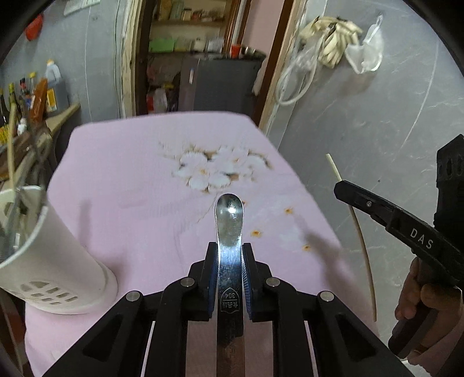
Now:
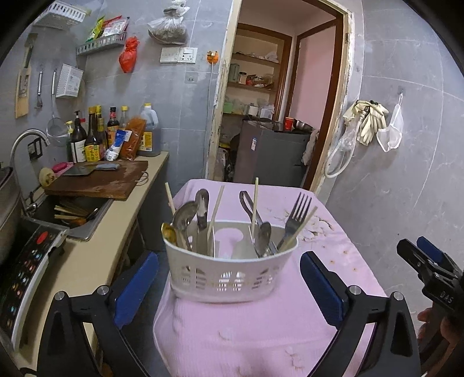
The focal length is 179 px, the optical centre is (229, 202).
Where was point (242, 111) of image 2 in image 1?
[186, 47]
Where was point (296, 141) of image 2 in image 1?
[244, 69]
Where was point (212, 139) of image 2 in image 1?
[124, 75]
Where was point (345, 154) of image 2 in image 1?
[305, 78]
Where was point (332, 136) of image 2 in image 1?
[286, 57]
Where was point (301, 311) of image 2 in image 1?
hidden
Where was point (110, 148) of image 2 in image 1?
[19, 122]
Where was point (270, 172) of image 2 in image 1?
[212, 105]
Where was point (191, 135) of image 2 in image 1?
[99, 78]
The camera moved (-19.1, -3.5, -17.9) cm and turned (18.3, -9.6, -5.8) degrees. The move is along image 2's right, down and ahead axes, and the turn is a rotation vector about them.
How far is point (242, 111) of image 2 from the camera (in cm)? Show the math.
Match in image 1: (186, 47)
Lens distortion: too large to triangulate
Depth ≈ 190.3 cm
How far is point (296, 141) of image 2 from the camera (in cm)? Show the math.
Match in image 1: (244, 69)
Lens distortion: too large to triangulate
Depth ≈ 129.3 cm
